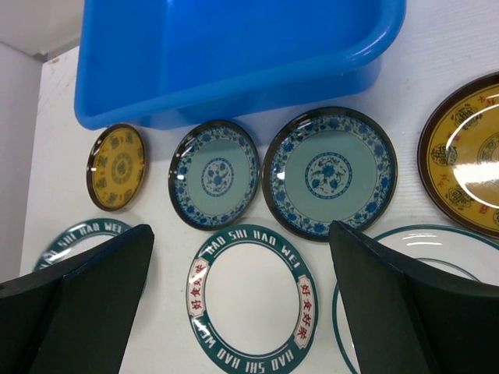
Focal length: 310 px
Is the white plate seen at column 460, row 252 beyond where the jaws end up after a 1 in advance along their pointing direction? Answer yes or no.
yes
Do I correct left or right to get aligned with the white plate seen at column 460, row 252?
right
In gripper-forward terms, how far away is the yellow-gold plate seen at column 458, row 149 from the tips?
13.3 cm
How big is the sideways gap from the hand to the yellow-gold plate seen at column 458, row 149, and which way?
20.3 cm to the right
